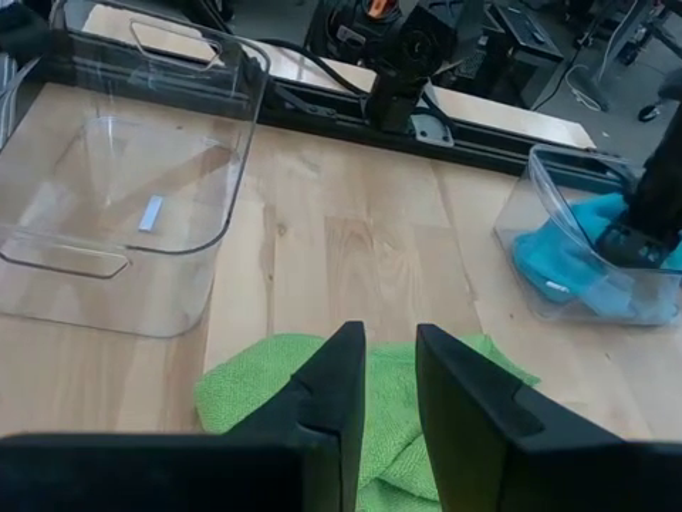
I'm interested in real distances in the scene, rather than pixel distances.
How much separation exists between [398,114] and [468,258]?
18.2 cm

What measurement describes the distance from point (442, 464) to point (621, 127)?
3397mm

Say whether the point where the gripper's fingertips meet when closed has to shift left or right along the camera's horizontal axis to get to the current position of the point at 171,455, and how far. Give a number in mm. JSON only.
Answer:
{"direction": "left", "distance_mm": 26}

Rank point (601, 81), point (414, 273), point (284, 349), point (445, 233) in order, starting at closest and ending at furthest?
point (284, 349) < point (414, 273) < point (445, 233) < point (601, 81)

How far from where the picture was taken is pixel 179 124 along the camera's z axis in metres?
0.465

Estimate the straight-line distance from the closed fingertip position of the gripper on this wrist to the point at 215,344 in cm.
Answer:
24.2

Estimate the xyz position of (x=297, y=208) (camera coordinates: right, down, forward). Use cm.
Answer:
(-4.0, -4.5, 43.6)

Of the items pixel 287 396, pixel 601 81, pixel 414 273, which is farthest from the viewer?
pixel 601 81

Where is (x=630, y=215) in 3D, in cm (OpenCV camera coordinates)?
(26.8, -3.8, 42.0)

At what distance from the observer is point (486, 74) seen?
2035 mm

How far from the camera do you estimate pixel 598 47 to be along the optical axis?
358.2 cm

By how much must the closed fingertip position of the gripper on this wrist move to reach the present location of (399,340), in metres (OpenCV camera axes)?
(0.035, 0.049, 0.262)

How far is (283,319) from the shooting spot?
354 mm

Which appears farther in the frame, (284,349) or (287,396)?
(284,349)

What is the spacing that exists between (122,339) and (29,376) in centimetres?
5.5

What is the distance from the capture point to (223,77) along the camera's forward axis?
1.525 feet

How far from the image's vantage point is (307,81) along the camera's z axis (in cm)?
57.5

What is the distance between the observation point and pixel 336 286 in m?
0.389

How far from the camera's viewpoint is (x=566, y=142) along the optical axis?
674mm

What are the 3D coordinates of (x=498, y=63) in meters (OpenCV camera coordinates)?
(0.687, -0.841, 1.994)

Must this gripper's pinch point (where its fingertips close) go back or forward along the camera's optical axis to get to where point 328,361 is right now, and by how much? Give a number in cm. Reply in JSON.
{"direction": "back", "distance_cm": 2.8}

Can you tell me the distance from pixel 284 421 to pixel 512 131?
2.069 feet

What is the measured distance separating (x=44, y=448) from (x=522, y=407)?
2.28 inches

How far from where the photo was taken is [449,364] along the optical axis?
0.081 meters

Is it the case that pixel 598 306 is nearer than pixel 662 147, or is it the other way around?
pixel 662 147

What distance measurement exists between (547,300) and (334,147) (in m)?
0.273

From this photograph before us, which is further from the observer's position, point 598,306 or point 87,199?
point 598,306
